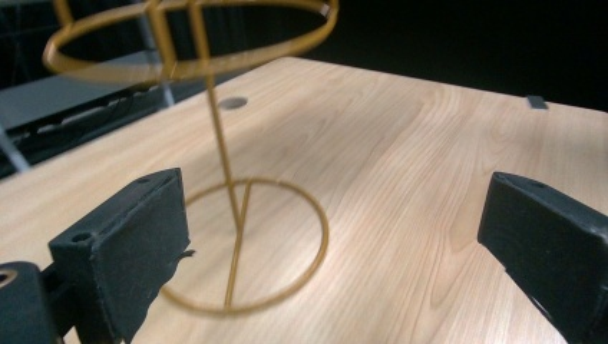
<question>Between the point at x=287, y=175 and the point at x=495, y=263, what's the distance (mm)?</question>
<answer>about 217 mm</answer>
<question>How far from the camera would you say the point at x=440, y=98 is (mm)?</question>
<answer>about 506 mm</answer>
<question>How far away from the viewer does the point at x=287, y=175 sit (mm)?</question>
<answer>about 359 mm</answer>
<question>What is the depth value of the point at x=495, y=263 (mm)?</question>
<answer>about 250 mm</answer>
